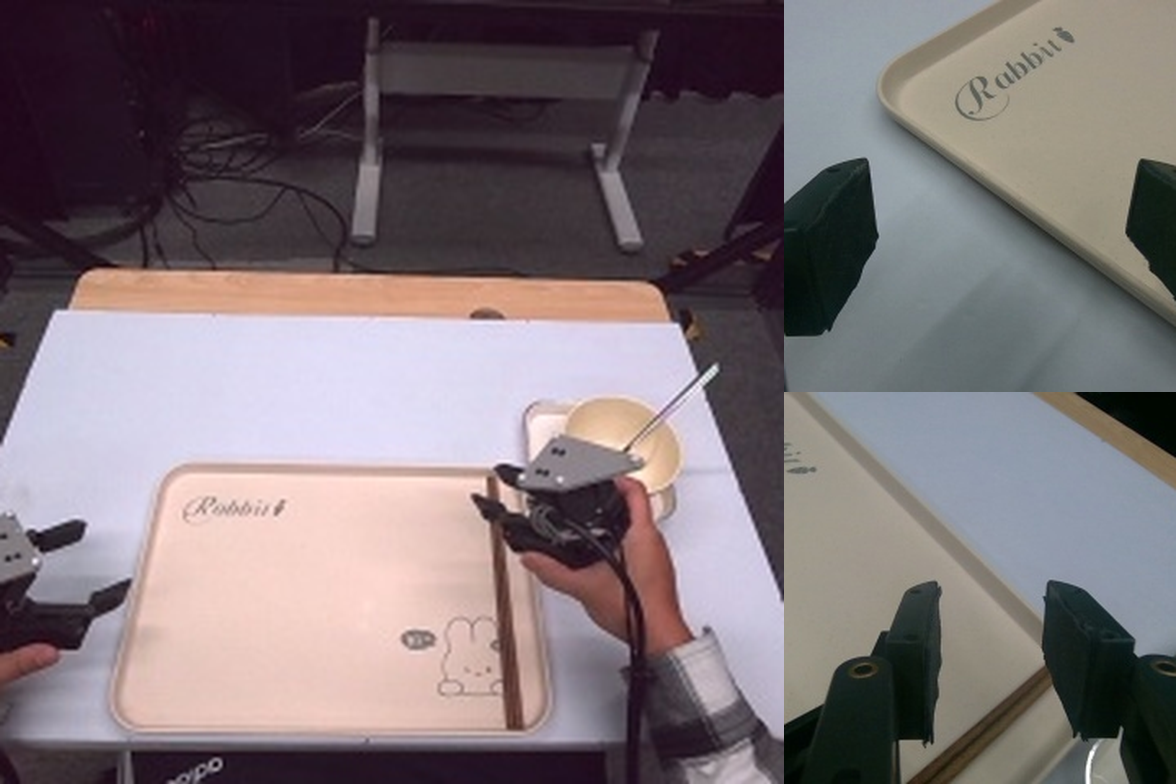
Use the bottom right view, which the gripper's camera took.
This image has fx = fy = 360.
Prompt: Looking at this photo, what's the depth of the chopsticks located at (987,735)?
a) 10.8cm
b) 6.8cm
c) 4.3cm
d) 17.1cm
Response: d)

Prompt: is the spot at pixel (1041,682) behind the spot at pixel (908,724) depth-wise
a) No
b) Yes
Response: b)

Prompt: Does the spot at pixel (907,755) appear deeper in the image than the spot at pixel (1104,621)?
a) No
b) Yes
Response: b)

Prompt: Quick sanity check: the spot at pixel (1164,598) more than 56cm out from the camera?
a) Yes
b) No
Response: b)

